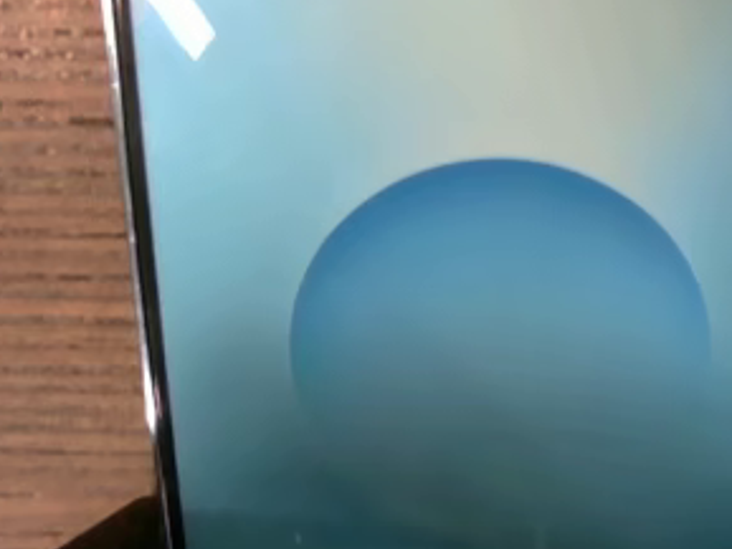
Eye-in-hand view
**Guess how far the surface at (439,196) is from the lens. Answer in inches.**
Roughly 2.9 inches

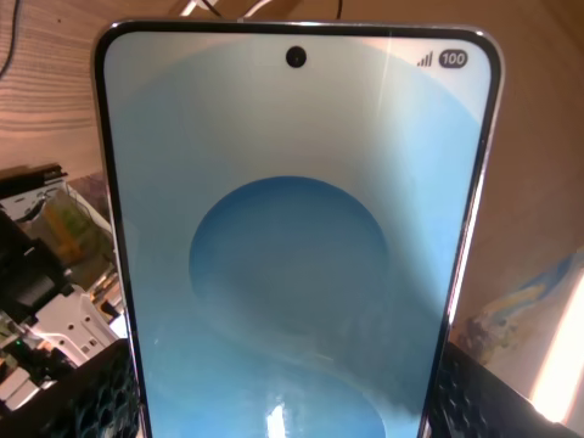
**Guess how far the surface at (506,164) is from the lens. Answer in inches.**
Roughly 31.8 inches

